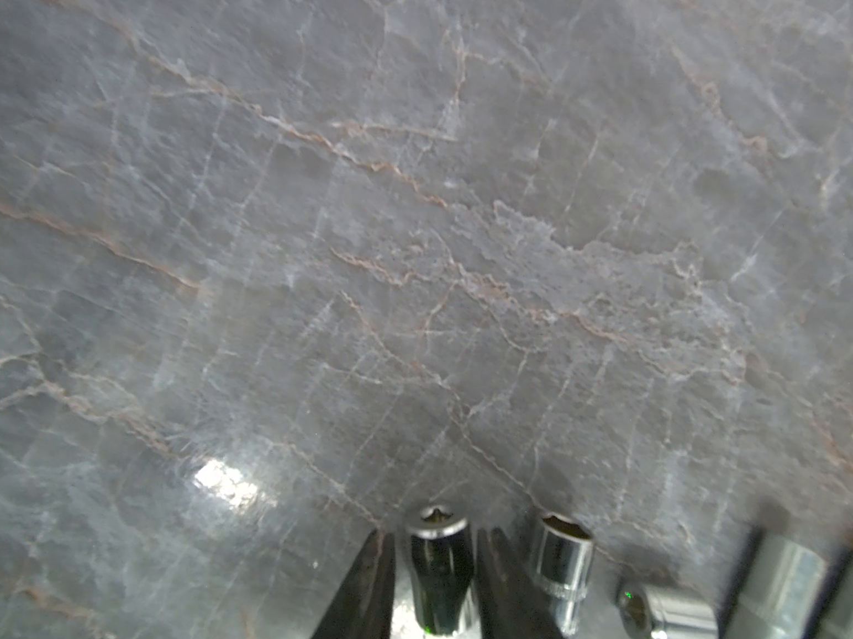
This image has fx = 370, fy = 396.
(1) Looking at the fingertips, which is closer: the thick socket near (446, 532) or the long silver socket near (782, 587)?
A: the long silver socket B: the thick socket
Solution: B: the thick socket
